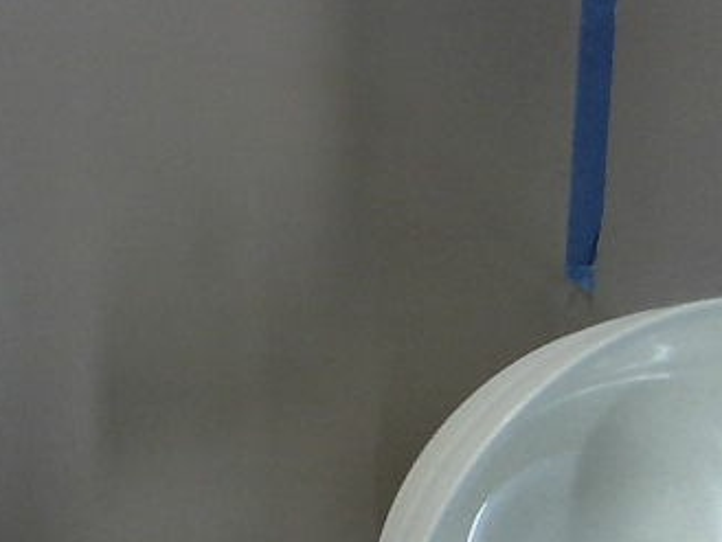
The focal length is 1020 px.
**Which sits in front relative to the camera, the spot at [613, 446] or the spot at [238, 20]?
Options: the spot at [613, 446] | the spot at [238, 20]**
the spot at [238, 20]

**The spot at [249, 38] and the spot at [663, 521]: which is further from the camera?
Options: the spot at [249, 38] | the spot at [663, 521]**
the spot at [663, 521]

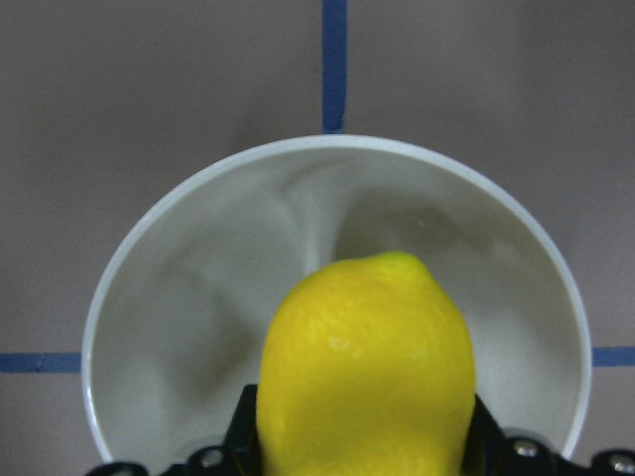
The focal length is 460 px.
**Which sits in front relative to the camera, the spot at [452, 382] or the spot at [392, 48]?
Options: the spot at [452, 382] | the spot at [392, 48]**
the spot at [452, 382]

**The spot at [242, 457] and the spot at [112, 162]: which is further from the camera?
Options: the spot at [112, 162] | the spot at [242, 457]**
the spot at [112, 162]

